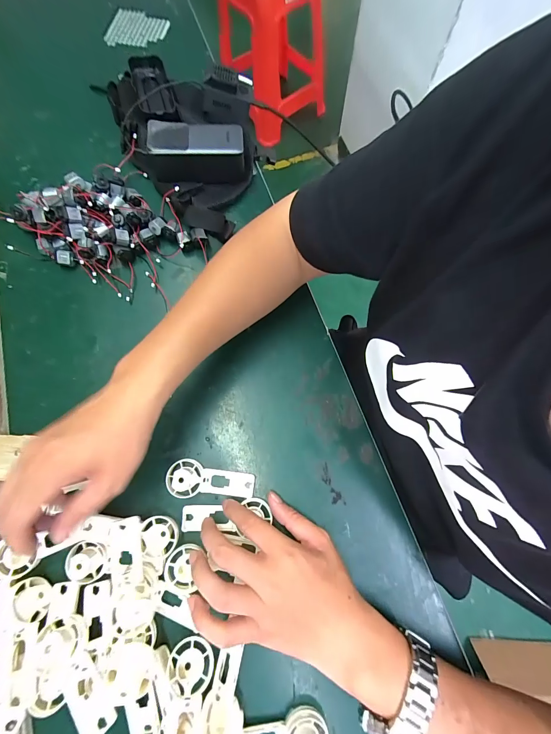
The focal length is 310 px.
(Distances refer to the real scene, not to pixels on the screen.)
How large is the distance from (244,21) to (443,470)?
65.17 inches

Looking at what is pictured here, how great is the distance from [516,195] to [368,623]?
0.325 meters

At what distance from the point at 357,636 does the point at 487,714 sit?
4.12 inches

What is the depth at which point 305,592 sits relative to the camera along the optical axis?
0.823 ft

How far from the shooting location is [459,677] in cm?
25.0

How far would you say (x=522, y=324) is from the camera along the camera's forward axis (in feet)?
0.540

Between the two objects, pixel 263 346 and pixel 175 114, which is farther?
pixel 175 114

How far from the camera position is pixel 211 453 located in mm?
349

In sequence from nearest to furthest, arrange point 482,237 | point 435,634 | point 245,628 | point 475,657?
point 482,237
point 245,628
point 435,634
point 475,657

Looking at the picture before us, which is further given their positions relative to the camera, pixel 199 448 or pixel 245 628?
pixel 199 448

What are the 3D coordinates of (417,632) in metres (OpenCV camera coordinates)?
(0.136, 0.255, 0.294)

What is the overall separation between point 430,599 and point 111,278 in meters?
0.525

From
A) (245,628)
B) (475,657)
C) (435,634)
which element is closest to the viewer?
(245,628)

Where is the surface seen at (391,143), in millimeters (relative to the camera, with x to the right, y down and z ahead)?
(89, -173, 236)

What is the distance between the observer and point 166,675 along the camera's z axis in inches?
10.68

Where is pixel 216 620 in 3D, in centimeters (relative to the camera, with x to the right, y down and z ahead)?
(-4.8, 20.4, 24.6)

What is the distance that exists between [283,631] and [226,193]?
0.529 meters

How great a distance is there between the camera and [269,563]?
25.8 centimetres

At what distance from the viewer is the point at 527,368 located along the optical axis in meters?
0.167

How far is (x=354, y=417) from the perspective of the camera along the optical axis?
0.363 meters

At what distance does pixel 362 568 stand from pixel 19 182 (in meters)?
0.699

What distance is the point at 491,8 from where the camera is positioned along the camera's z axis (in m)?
0.687
